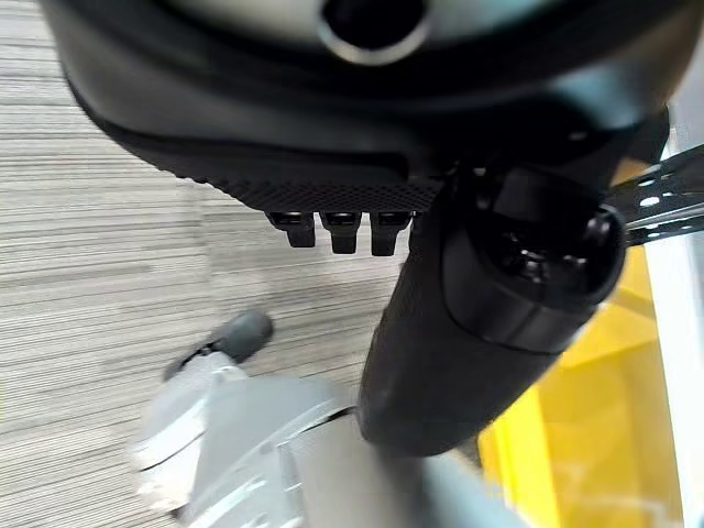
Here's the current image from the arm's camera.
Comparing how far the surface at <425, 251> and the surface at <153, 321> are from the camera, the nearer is the surface at <425, 251>.
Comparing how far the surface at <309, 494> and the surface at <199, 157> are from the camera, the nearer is the surface at <199, 157>.
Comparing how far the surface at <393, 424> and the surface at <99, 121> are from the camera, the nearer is the surface at <99, 121>.
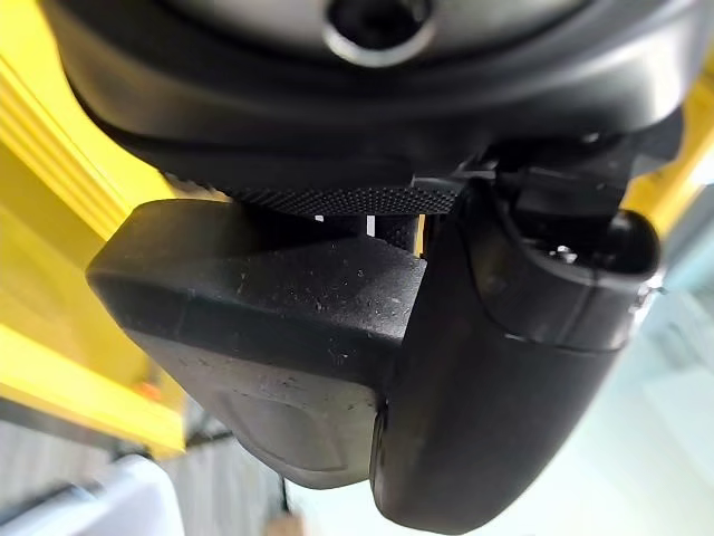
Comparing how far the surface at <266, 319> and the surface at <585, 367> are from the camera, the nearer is the surface at <585, 367>.
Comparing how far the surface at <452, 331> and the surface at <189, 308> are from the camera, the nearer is the surface at <452, 331>.
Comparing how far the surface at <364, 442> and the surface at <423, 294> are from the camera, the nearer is the surface at <423, 294>.
